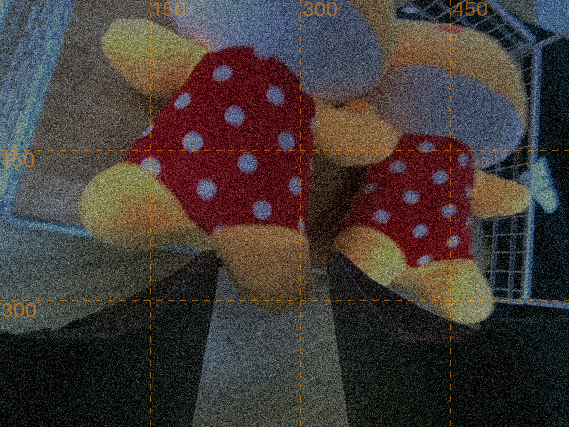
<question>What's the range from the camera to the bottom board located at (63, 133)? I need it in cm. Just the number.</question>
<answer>16.5</answer>
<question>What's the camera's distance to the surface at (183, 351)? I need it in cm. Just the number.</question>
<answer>10.3</answer>
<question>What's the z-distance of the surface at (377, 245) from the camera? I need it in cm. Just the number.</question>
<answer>19.2</answer>
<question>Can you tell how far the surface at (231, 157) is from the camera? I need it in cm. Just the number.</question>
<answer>14.0</answer>
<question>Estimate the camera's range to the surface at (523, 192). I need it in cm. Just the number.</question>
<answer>21.9</answer>
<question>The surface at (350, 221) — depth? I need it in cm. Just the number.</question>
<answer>20.7</answer>
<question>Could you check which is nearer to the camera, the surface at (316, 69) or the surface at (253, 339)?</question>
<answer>surface at (316, 69)</answer>
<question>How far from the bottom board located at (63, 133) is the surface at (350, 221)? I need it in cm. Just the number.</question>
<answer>15.7</answer>
